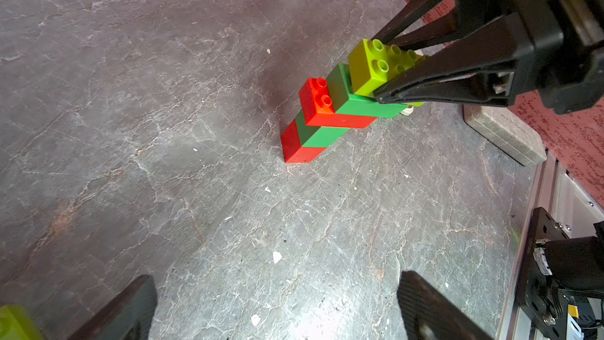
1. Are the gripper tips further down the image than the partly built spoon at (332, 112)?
Yes.
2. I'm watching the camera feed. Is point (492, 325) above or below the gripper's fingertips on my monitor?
Point (492, 325) appears below the gripper's fingertips in the image.
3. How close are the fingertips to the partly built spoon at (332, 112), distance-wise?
13.4 cm away.
